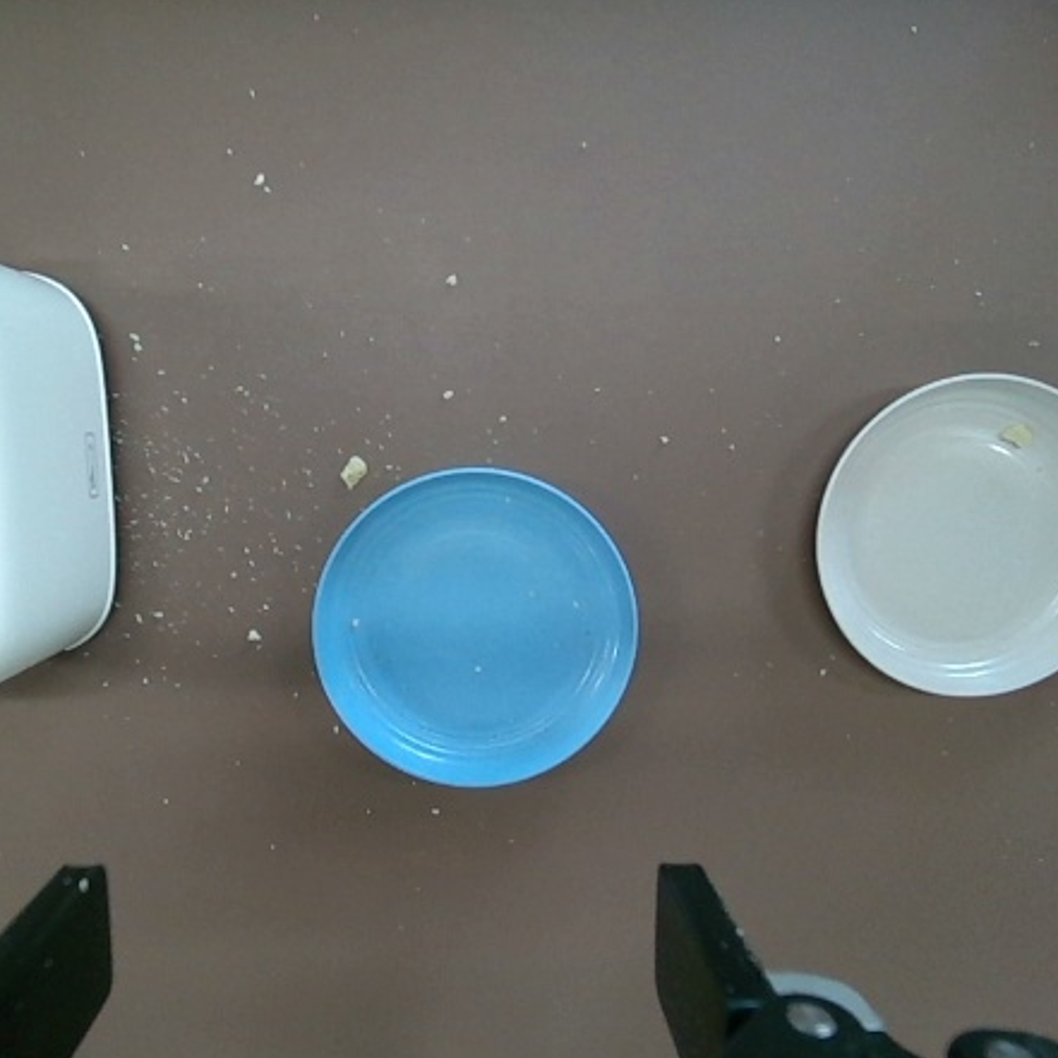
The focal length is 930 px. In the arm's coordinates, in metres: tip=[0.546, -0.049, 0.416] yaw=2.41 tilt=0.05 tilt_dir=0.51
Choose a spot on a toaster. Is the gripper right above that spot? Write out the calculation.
Toaster: pixel (29, 488)
Where the gripper would land: (439, 544)
Offset right in the image ≈ -0.199 m
Offset up in the image ≈ 0.048 m
Image right, in the arm's axes = (cos(yaw), sin(yaw)) = (cos(2.41), sin(2.41)) = (-0.744, 0.668)
Image up, in the arm's axes = (-sin(yaw), cos(yaw)) = (-0.668, -0.744)
Move = offset right · image right + offset up · image up = -0.199 · (-0.744, 0.668) + 0.048 · (-0.668, -0.744) = (0.116, -0.169) m
Target = tip + move = (0.546, -0.049) + (0.116, -0.169) = (0.662, -0.218) m
Distance to move = √(0.116² + (-0.169)²) = 0.205 m
Lined up (within 0.02 m)? 0.205 ≥ 0.02, so no
